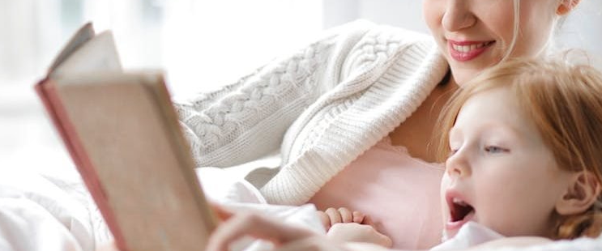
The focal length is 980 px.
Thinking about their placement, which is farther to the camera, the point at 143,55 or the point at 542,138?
the point at 143,55

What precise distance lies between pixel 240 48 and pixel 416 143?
1.18 metres

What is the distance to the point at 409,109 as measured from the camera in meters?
1.61

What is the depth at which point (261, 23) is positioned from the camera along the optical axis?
108 inches

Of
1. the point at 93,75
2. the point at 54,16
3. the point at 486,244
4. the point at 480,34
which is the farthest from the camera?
the point at 54,16

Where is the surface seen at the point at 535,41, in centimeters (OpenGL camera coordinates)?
(38, 14, -157)

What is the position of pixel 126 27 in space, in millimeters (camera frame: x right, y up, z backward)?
(-472, 267, -2661)

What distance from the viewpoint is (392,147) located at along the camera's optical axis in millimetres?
1627

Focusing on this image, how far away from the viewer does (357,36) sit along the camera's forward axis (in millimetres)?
1789

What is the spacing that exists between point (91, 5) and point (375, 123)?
1.30 meters

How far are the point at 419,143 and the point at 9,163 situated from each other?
1.30 m

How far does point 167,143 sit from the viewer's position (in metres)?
0.86

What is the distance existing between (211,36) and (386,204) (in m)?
1.30

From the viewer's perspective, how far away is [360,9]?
2681 millimetres

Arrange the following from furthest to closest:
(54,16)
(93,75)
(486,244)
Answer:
1. (54,16)
2. (486,244)
3. (93,75)

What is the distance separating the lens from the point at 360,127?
1577 mm

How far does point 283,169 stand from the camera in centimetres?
160

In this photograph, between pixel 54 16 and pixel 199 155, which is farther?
pixel 54 16

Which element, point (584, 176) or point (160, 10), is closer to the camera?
point (584, 176)

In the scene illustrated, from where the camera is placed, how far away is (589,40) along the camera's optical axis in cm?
248

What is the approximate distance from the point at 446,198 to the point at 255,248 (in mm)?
272

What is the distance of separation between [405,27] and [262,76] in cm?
90

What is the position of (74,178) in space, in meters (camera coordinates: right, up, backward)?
(-0.35, -0.08, -1.54)
